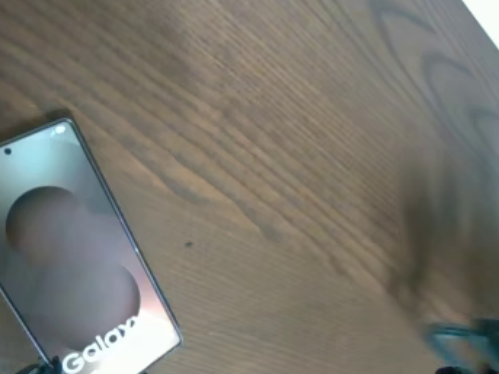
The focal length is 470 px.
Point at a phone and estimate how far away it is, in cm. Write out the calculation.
Pixel: (28, 197)
Endpoints: (5, 295), (126, 223)
Apparent size = sqrt((126 - 5)**2 + (295 - 223)**2) = 141 px
Real size ~ 7.7 cm
Distance from the camera = focal length * real size / apparent size = 470 * 7.7 / 141 = 25.7 cm
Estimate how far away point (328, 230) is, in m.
0.418
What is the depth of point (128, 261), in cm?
29.6
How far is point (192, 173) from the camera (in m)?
0.332
